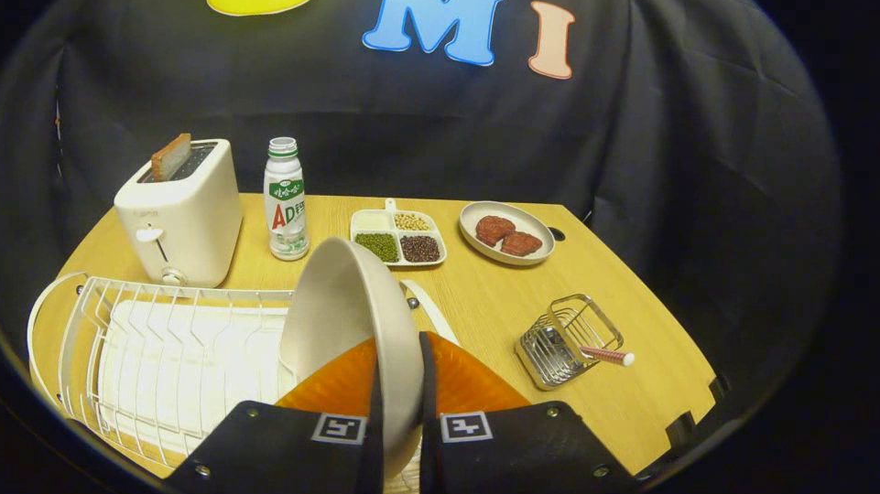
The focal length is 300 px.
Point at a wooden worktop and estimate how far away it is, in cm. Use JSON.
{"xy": [619, 290], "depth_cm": 43.0}
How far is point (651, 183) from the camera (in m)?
0.725
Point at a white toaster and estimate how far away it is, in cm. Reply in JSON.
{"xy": [185, 218], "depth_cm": 25.1}
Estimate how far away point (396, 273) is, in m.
0.430
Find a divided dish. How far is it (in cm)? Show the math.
Location: (398, 235)
Edges: (350, 233), (440, 233)
Size in the image = 440 - 350 = 90 px
Actual size ≈ 15.1 cm
Distance = focal length * actual size / size in the image = 300 * 15.1 / 90 = 50.3 cm
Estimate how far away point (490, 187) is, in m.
0.872
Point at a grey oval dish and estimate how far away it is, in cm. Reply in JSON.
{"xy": [525, 258], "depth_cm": 46.3}
